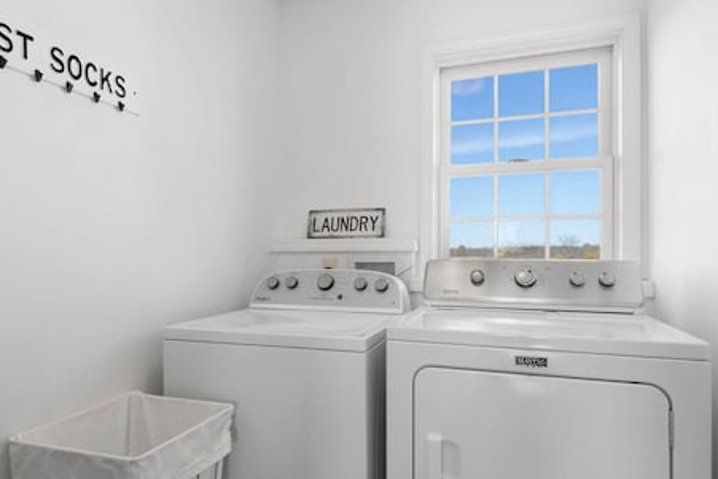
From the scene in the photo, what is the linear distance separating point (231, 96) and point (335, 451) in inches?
61.8

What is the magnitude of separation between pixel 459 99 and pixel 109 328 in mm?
1876

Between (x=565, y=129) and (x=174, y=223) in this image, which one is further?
(x=565, y=129)

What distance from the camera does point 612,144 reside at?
2.16m

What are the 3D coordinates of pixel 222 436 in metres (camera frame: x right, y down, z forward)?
(-0.40, 0.58, 1.33)

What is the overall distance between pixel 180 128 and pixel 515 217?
5.05ft

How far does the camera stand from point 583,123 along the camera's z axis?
221 cm

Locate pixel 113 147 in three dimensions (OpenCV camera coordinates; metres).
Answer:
(-0.78, -0.29, 1.47)

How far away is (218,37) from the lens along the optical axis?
203 centimetres

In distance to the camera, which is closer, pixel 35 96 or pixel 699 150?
pixel 35 96

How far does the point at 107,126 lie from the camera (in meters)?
1.45

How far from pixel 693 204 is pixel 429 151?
1084 mm

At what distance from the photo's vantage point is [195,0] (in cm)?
188

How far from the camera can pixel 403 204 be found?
2291mm

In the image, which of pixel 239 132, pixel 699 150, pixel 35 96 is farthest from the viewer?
pixel 239 132

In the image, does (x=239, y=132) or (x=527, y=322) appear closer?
(x=527, y=322)

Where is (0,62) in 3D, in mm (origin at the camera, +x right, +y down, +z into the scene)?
(-880, -432, 1137)

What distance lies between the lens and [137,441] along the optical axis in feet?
4.67

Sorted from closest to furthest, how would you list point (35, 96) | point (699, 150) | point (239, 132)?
point (35, 96) → point (699, 150) → point (239, 132)

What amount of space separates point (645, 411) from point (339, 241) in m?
1.46

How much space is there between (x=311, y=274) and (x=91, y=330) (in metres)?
0.91

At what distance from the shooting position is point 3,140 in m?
1.15

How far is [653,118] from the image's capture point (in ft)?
6.40
